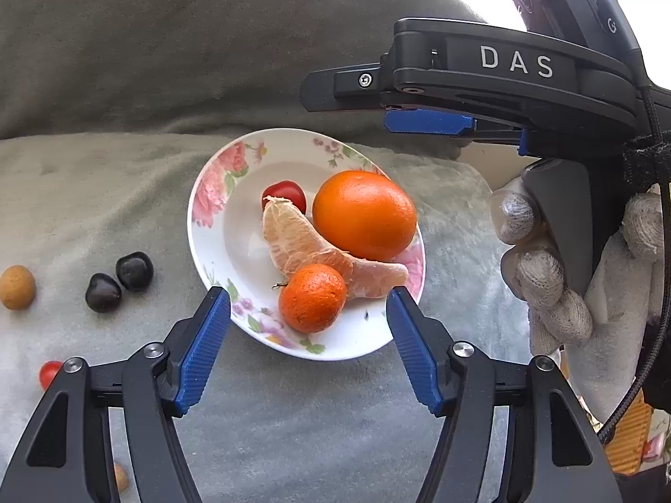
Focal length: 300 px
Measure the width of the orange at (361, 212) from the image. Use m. About 0.074 meters.
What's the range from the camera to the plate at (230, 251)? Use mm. About 184 millimeters.
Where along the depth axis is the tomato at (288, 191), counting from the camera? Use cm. About 20.8 centimeters.
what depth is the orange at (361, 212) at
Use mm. About 188 millimeters.
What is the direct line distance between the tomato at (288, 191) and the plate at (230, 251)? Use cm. About 5.9 centimeters.
